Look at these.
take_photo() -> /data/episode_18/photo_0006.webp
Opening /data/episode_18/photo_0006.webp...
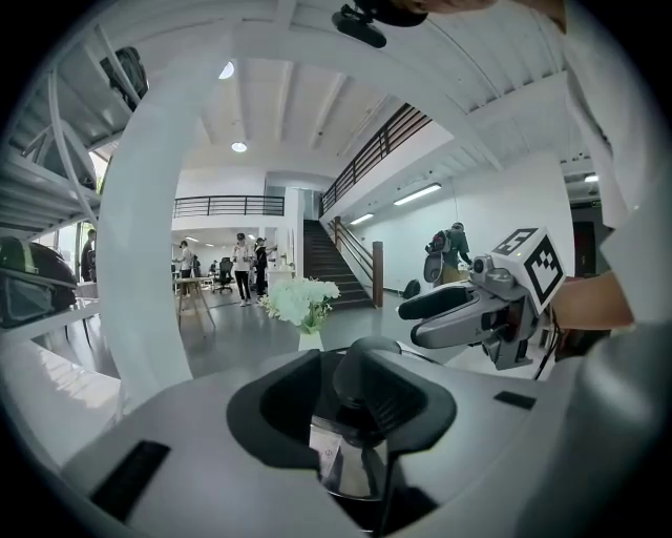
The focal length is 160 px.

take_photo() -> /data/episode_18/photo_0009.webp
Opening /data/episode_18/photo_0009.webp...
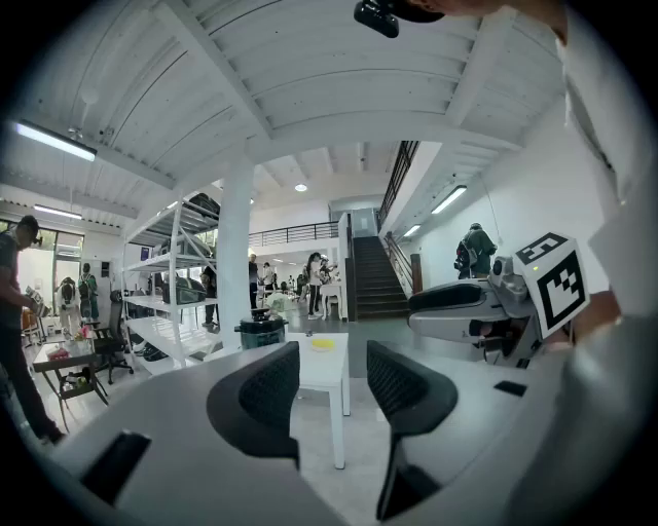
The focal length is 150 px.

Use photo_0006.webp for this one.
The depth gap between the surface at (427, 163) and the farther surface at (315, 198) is 13.8 ft.
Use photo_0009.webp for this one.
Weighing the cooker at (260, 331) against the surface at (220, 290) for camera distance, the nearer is the cooker at (260, 331).
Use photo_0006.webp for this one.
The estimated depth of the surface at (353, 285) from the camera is 11.2 ft.
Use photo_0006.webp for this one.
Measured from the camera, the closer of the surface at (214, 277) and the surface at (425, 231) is the surface at (425, 231).
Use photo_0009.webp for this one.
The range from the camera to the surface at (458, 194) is 7.2 ft.
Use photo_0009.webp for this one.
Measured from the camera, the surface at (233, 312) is 4.2 ft away.
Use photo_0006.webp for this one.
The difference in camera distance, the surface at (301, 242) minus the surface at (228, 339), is 2.1 ft.
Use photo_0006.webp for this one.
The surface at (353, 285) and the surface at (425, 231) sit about 6.6 ft from each other.
